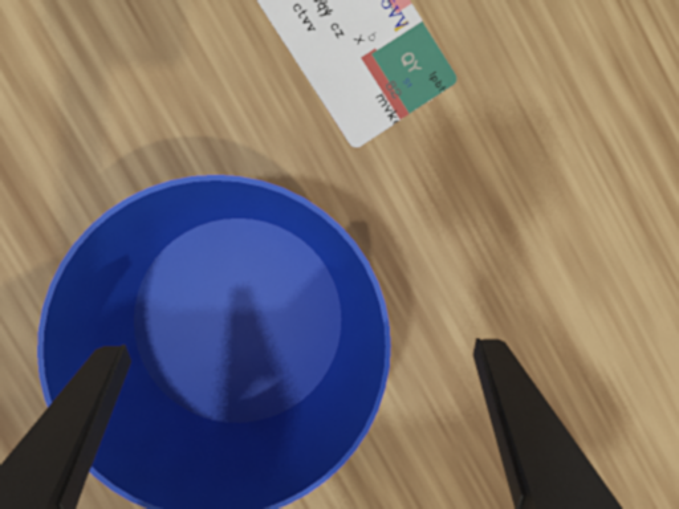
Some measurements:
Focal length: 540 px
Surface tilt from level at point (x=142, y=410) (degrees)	76
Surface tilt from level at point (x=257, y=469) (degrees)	82
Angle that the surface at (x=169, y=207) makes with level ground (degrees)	81
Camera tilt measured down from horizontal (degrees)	85
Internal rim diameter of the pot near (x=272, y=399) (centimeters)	10.1
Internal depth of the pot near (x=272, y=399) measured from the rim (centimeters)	5.6
